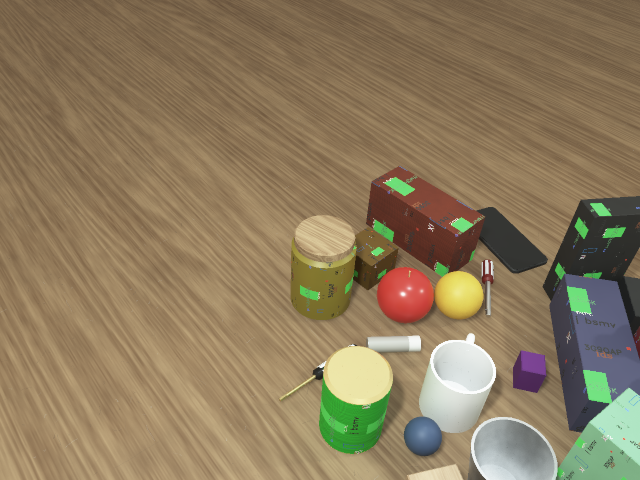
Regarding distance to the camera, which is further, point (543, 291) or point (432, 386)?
point (543, 291)

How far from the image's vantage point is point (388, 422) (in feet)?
2.268

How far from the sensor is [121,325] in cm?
78.1

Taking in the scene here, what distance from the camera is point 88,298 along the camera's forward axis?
2.669ft

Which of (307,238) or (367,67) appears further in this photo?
(367,67)

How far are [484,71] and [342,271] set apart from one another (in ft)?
2.905

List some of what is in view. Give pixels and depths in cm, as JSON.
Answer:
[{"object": "ball", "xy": [422, 436], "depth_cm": 63.6}, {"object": "box", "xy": [373, 258], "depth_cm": 82.6}]

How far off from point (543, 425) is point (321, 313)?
1.010 ft

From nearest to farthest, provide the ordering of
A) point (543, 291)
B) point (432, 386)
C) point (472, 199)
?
1. point (432, 386)
2. point (543, 291)
3. point (472, 199)

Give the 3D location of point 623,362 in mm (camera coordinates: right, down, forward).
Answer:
(361, 146, 689)

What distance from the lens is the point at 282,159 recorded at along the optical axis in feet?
3.576

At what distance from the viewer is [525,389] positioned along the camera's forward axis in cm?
73.1

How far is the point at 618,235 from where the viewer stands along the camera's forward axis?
2.506 ft

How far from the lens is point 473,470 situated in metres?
0.588

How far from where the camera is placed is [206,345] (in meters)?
0.763

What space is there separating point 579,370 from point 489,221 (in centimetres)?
33.6

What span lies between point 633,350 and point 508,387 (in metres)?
0.154

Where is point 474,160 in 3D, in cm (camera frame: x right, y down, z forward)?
(29.8, -15.3, 111.8)
